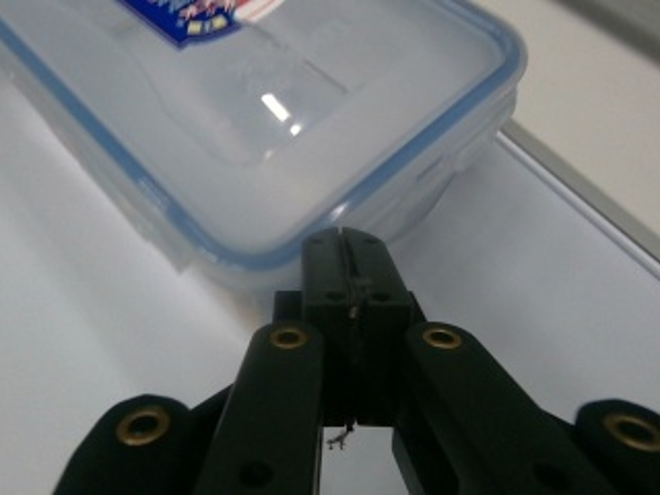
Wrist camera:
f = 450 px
does the spot at pixel <240, 318> sit further than 0.4 m away from the lens
Reply YES or NO. Answer: NO
depth of the spot at pixel <269, 370>
Use a full sentence. Answer: The distance between the lens and the spot at pixel <269, 370> is 0.065 m.
The spot at pixel <557, 236> vs the spot at pixel <56, 322>, which is nearer the lens? Use a full sentence. Answer: For the spot at pixel <557, 236> versus the spot at pixel <56, 322>, closer to the camera is the spot at pixel <56, 322>.
I want to know how far the spot at pixel <11, 170> is from the camera. Use a full sentence. Answer: The spot at pixel <11, 170> lies at roughly 0.189 m from the camera.
How far back from the lens is the spot at pixel <543, 234>? Use a full sentence. Answer: The spot at pixel <543, 234> is at a depth of 0.191 m.
Please report the distance between the lens and the spot at pixel <539, 112>. Use a full sentence. Answer: Along the camera's viewing axis, the spot at pixel <539, 112> is 0.207 m out.
Any idea how far the spot at pixel <539, 112> is from the spot at pixel <269, 370>? Use a full sentence. Answer: The actual distance between the spot at pixel <539, 112> and the spot at pixel <269, 370> is close to 0.191 m.
